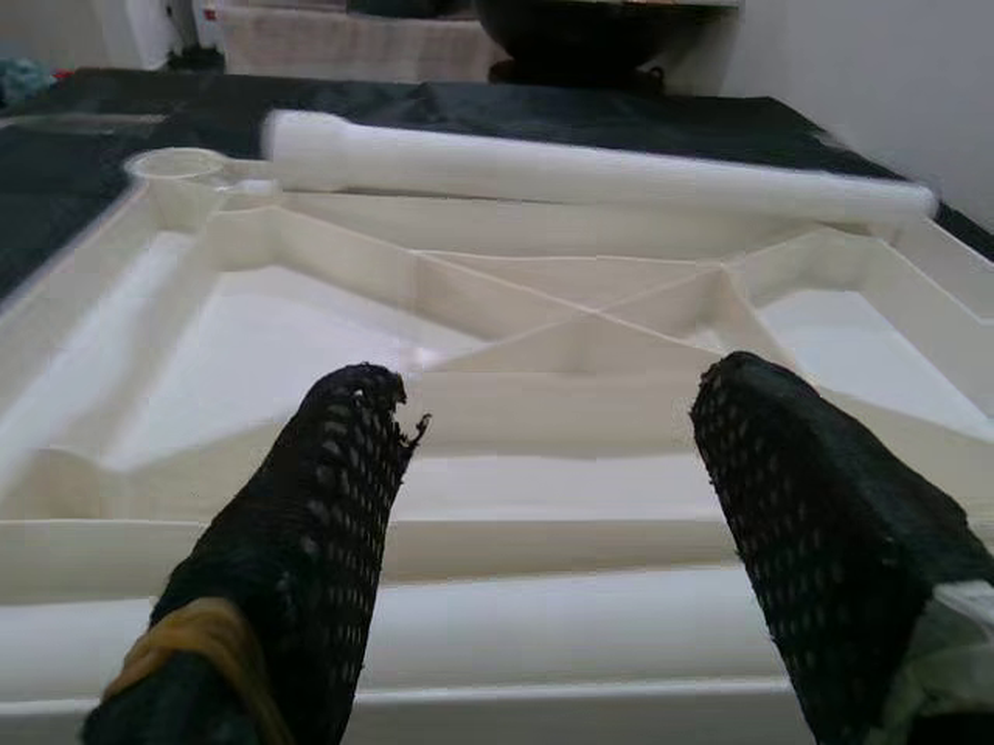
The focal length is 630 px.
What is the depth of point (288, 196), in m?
0.344
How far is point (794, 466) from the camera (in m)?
0.072
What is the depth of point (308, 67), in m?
1.110
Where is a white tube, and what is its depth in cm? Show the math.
Pixel: (319, 154)
Edges: (265, 149), (924, 187)
Size in the image = sqrt((924 - 265)**2 + (187 - 149)**2) = 660 px
Physical size ~ 38.1 cm
Distance = focal length * physical size / size in the image = 630 * 38.1 / 660 = 36.4 cm
